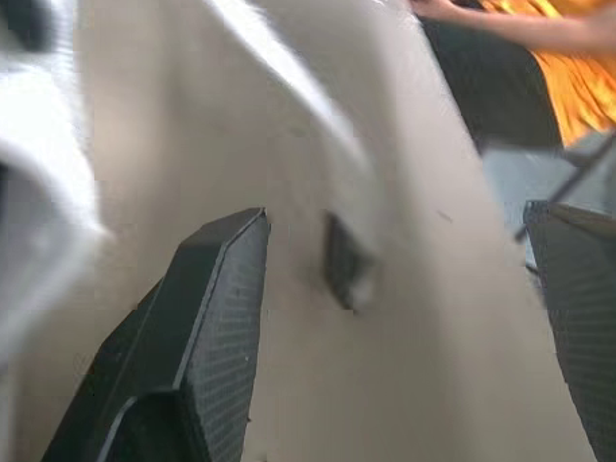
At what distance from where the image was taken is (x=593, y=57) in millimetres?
845

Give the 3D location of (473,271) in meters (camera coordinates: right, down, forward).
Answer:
(0.048, 0.011, 0.151)

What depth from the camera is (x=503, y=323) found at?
0.14m

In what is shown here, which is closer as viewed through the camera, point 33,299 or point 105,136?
point 33,299

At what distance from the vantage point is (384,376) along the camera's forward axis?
11.6cm

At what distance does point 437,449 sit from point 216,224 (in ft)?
0.21

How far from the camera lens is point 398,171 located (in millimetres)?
163

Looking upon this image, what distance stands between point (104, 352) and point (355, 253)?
7.6 cm

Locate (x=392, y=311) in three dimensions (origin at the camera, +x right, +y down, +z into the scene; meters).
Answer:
(0.020, 0.019, 0.127)

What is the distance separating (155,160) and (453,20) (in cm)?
85.8

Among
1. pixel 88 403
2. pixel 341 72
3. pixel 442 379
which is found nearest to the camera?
pixel 88 403

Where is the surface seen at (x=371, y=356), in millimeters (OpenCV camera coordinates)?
(14, 27, 117)

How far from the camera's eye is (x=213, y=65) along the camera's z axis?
15.5cm

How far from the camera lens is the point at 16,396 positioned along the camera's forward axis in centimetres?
8.2

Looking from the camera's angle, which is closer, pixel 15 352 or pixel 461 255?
pixel 15 352

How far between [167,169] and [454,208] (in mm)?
88

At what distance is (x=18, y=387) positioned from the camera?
8.2 cm

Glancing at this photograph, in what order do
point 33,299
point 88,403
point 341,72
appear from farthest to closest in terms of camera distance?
point 341,72
point 33,299
point 88,403

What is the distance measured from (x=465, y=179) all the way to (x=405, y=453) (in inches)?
3.96

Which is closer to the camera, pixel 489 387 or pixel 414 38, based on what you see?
pixel 489 387

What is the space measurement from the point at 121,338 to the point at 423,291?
86 millimetres

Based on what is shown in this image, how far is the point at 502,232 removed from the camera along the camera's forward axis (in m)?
0.17

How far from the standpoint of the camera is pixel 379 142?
0.551ft
